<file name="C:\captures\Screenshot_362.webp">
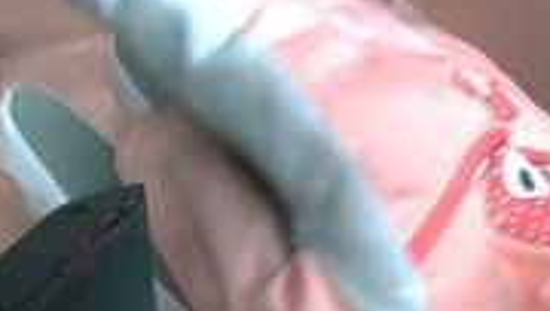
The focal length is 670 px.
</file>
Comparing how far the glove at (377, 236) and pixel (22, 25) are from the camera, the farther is pixel (22, 25).
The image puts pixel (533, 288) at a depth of 10.0 centimeters.
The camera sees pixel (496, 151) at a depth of 11.1 centimeters.
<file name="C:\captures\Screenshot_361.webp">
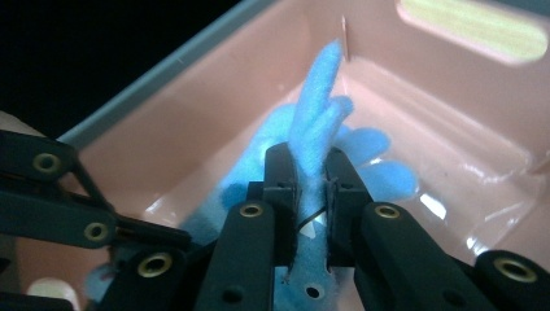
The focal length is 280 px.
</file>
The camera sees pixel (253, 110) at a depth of 22.7 centimeters.
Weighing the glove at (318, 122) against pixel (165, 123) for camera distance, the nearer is the glove at (318, 122).
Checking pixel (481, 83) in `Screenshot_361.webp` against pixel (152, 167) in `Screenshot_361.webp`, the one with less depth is pixel (481, 83) in `Screenshot_361.webp`.
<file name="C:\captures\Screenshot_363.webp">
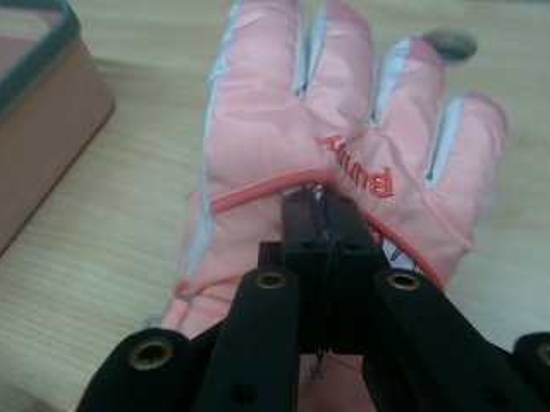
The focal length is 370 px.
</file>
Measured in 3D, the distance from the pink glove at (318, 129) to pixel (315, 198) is 2.6 centimeters.
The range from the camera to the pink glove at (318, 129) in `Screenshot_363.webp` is 12.6 centimeters.
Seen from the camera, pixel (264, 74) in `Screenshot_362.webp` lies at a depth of 9.5 centimeters.
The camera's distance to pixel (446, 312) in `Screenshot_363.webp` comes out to 6.2 centimeters.
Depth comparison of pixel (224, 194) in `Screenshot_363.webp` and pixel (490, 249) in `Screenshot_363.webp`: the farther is pixel (490, 249) in `Screenshot_363.webp`.
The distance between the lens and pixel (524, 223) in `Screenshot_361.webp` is 15.4 centimeters.
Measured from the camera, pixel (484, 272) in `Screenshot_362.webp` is 9.8 centimeters away.
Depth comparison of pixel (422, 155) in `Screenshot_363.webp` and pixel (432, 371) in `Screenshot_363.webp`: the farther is pixel (422, 155) in `Screenshot_363.webp`.
